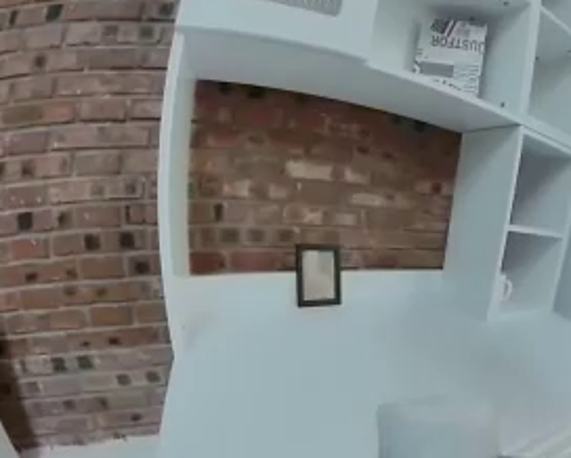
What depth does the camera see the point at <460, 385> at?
39.8cm
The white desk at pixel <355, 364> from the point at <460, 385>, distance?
18.2cm
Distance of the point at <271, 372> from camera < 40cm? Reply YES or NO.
NO
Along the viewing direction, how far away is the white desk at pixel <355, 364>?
49.7cm
